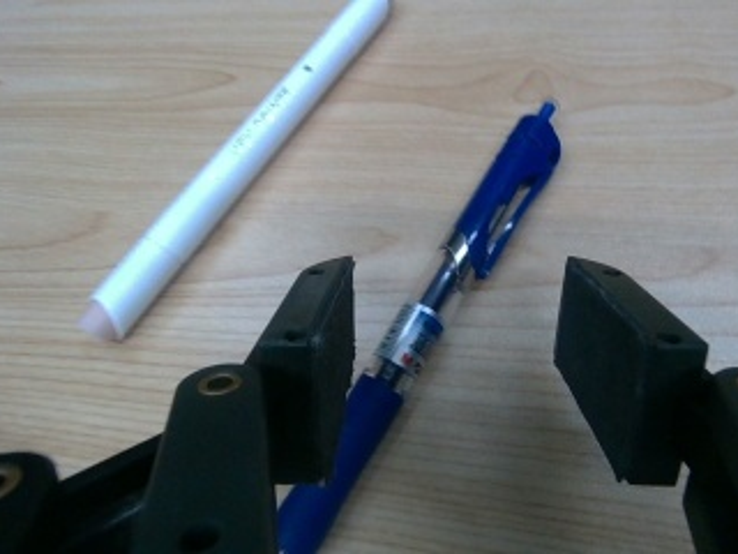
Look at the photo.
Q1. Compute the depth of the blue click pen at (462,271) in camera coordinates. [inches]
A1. About 4.8 in.

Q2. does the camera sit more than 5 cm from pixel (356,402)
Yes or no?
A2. yes

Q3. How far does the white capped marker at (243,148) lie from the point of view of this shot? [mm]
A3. Depth: 151 mm.

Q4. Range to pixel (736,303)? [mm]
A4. I'd say 114 mm.

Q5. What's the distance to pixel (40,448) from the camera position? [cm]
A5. Its depth is about 13.1 cm.

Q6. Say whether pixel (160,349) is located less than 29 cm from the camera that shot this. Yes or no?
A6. yes

